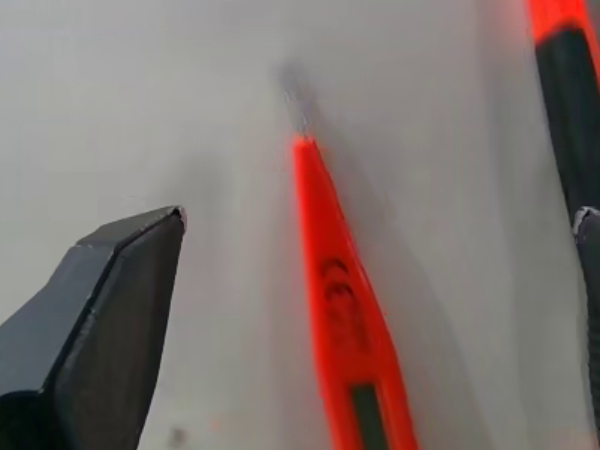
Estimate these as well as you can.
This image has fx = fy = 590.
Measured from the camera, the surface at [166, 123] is 11.9 cm away.
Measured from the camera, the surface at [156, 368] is 9.0 cm away.
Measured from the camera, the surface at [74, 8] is 12.0 cm away.
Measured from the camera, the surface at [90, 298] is 7.2 cm away.
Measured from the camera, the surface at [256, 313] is 11.7 cm away.
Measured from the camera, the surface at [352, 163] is 11.7 cm away.
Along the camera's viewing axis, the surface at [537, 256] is 11.7 cm out.
